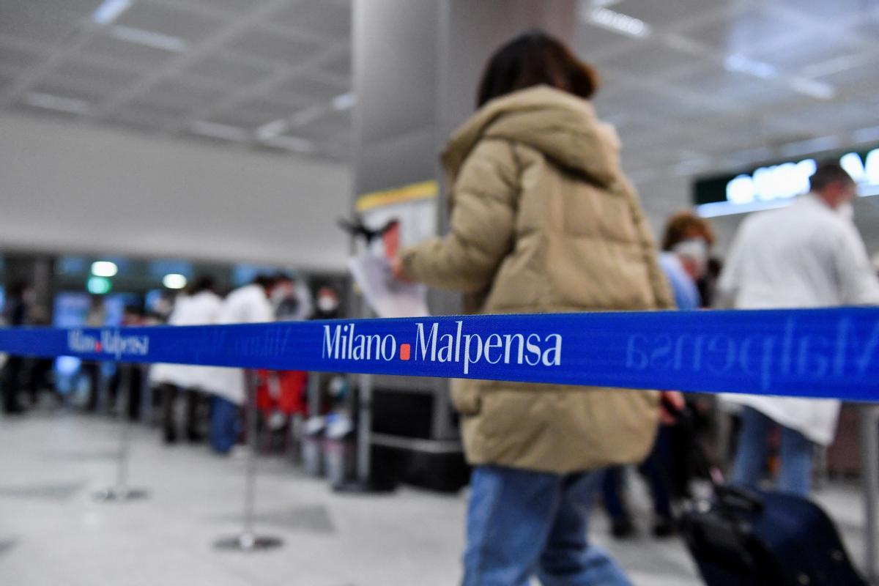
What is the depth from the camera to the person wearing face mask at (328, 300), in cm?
628.7
